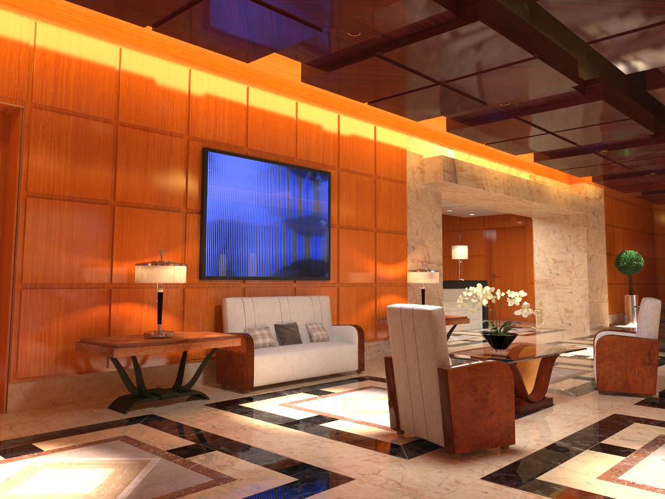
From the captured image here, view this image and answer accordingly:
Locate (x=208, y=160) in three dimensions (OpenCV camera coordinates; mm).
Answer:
(-1367, -732, 6357)

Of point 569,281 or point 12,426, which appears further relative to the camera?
point 569,281

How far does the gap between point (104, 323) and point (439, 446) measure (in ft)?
10.9

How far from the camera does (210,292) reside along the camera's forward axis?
20.8 ft

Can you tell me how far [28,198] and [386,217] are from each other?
5.02 m

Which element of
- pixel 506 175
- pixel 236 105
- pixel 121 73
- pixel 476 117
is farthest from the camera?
pixel 506 175

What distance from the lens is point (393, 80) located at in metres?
6.23

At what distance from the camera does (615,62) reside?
18.6 ft

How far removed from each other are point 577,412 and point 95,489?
3.87 metres

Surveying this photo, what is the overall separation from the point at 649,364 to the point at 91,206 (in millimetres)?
5570

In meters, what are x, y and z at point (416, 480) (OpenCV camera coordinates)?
(0.48, 1.44, 3.27)

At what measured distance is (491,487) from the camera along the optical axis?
10.4 ft

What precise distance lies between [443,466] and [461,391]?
18.4 inches

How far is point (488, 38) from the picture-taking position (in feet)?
16.8

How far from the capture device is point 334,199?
787cm

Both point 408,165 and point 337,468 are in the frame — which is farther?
point 408,165

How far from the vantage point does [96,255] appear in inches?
214

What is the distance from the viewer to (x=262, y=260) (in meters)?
6.82

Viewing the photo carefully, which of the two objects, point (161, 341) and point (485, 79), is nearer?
point (161, 341)

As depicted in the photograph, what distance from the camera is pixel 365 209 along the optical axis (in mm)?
8327

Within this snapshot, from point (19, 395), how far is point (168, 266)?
1.65 metres

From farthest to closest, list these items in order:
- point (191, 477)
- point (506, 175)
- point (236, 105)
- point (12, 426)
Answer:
point (506, 175) → point (236, 105) → point (12, 426) → point (191, 477)

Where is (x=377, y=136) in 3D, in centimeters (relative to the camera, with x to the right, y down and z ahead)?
(68, -136, 864)
